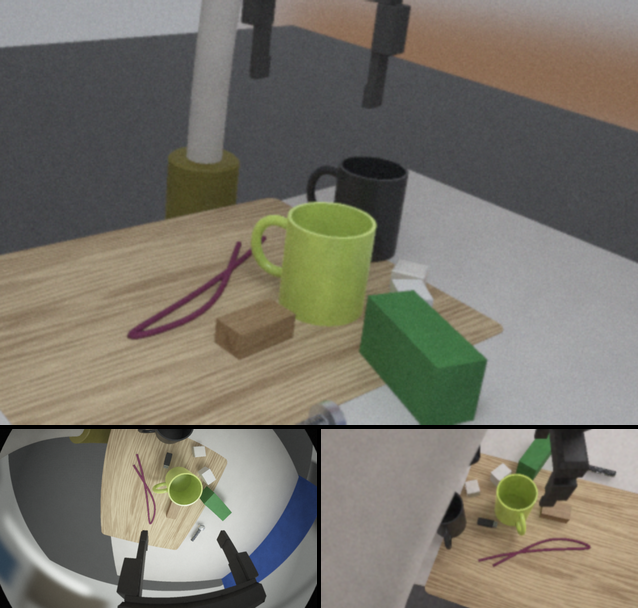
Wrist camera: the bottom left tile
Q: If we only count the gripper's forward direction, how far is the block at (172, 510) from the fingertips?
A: It's 184 millimeters.
